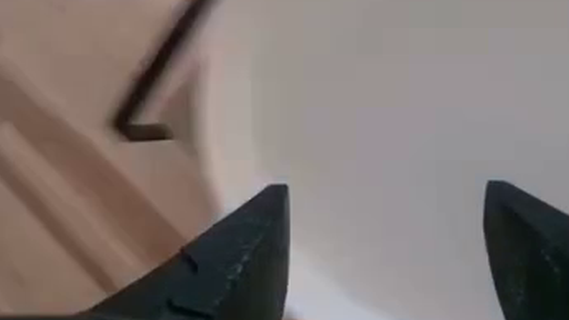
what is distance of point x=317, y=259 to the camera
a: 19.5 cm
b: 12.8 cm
a
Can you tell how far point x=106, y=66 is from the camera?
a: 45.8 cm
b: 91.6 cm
a
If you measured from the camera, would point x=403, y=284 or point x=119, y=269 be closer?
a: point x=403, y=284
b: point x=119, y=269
a
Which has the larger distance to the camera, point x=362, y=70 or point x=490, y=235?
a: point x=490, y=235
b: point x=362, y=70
b
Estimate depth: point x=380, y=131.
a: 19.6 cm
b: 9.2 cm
a
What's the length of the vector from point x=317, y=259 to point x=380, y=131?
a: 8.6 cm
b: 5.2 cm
b
